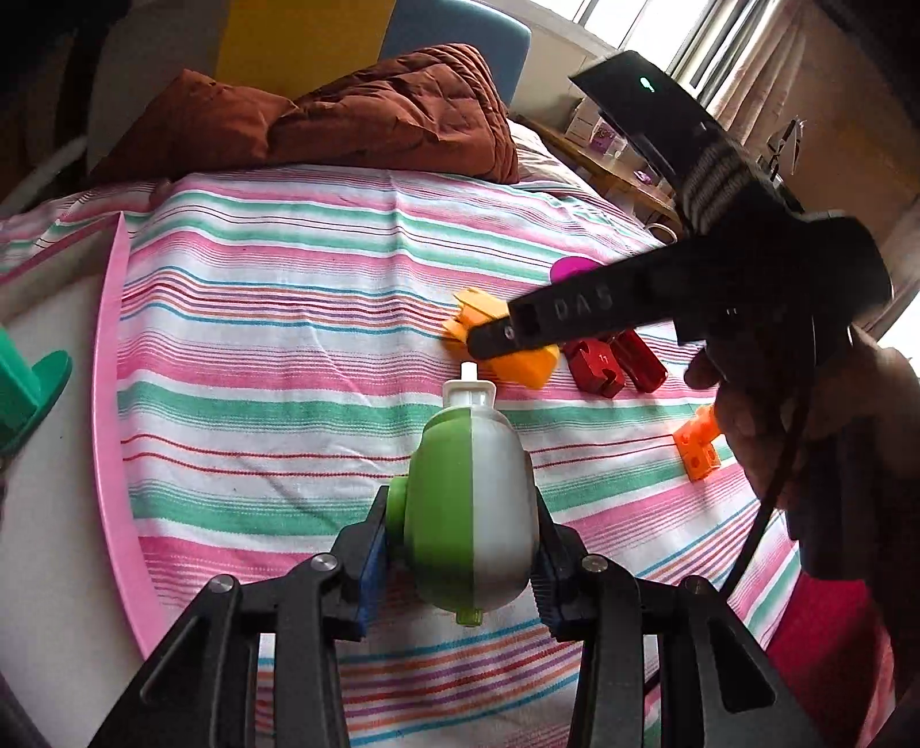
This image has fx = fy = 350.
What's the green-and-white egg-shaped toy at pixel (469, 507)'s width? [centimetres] Roughly 4.6 centimetres.
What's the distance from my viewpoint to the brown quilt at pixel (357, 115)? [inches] Maybe 9.7 inches.
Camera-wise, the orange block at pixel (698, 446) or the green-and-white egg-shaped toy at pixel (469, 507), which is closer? The green-and-white egg-shaped toy is the nearer one.
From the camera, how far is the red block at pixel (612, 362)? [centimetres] 22.0 centimetres, roughly.
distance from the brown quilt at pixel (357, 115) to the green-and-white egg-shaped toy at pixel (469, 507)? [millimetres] 356 millimetres
